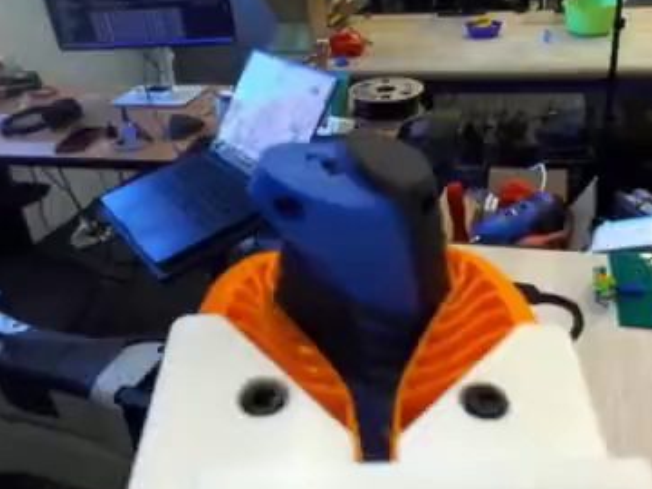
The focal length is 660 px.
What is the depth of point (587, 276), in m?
0.811
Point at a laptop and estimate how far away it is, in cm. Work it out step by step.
Location: (178, 205)
Endpoints: (135, 249), (320, 70)
Apparent span = √((320 − 135)² + (249 − 70)²) = 257 px
True span ≈ 41.9 cm
Distance = focal length × true span / apparent span = 660 × 41.9 / 257 = 107.6 cm
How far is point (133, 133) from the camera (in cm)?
175.9
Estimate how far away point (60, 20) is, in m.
1.961
